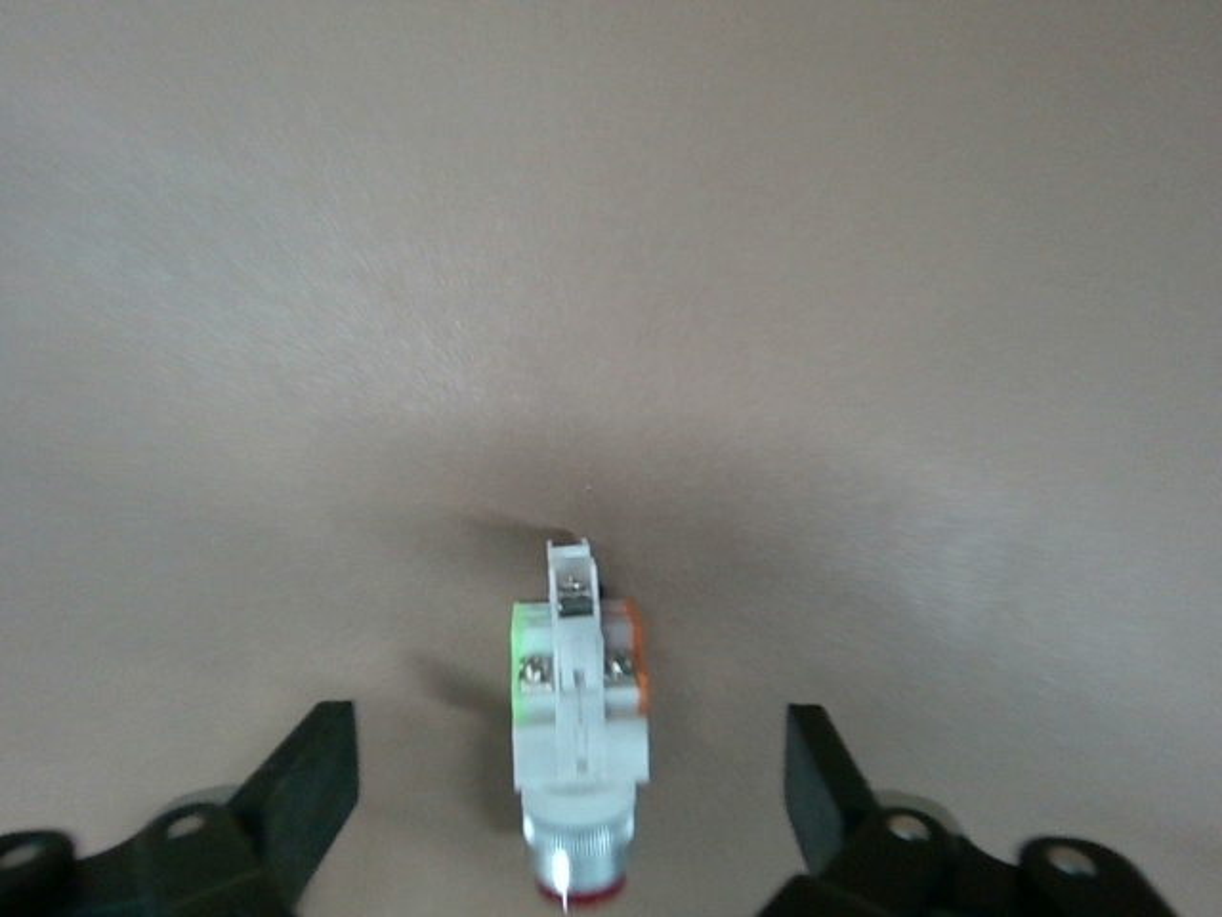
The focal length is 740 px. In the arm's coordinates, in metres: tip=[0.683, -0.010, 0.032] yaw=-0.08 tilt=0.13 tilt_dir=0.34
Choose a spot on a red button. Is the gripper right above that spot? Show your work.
Red button: pixel (575, 742)
Where the gripper would land: (570, 746)
Offset right in the image ≈ 0.001 m
Offset up in the image ≈ 0.002 m
Image right, in the arm's axes = (cos(yaw), sin(yaw)) = (cos(-0.08), sin(-0.08)) = (0.997, -0.080)
Image up, in the arm's axes = (-sin(yaw), cos(yaw)) = (0.080, 0.997)
Move = offset right · image right + offset up · image up = 0.001 · (0.997, -0.080) + 0.002 · (0.080, 0.997) = (0.001, 0.002) m
New position = tip + move = (0.683, -0.010) + (0.001, 0.002) = (0.684, -0.008) m
Distance to move = √(0.001² + 0.002²) = 0.002 m
Lined up (within 0.02 m)? 0.002 < 0.02, so yes
